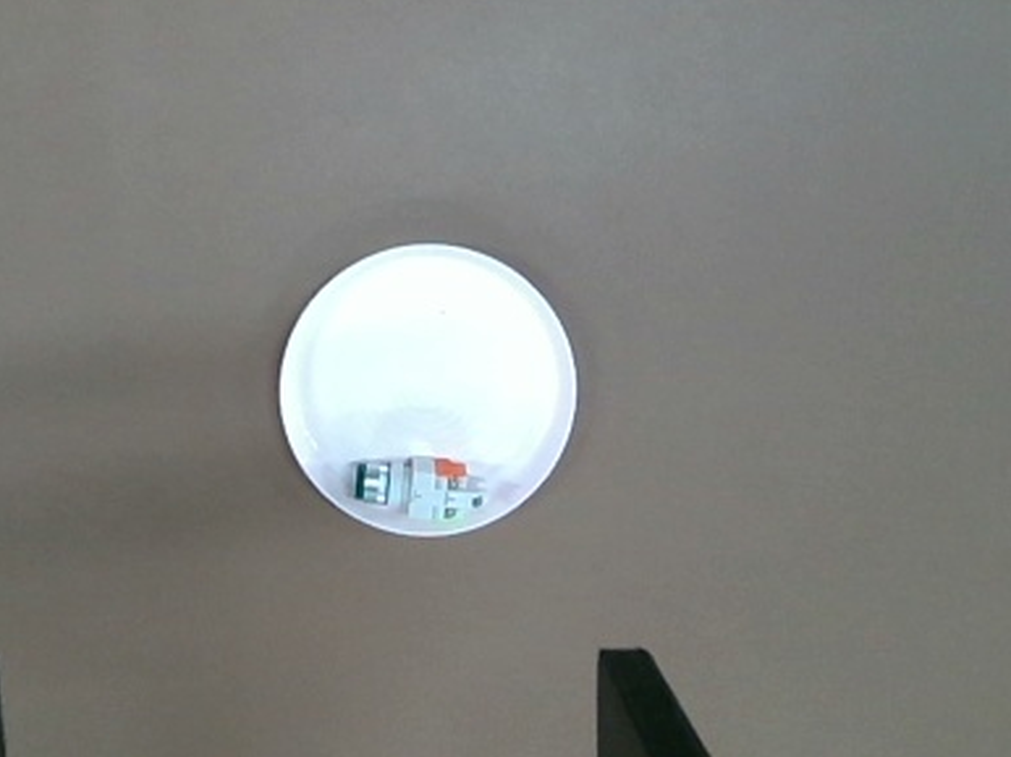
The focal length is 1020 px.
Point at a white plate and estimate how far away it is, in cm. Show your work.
Location: (428, 352)
Edge pixels: (281, 390), (574, 390)
Size in pixels = 574 - 281 = 293 px
Actual size ~ 18.4 cm
Depth = focal length * actual size / size in pixels = 1020 * 18.4 / 293 = 64.1 cm
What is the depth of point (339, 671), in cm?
67.0
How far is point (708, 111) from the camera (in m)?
0.63
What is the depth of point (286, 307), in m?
0.64
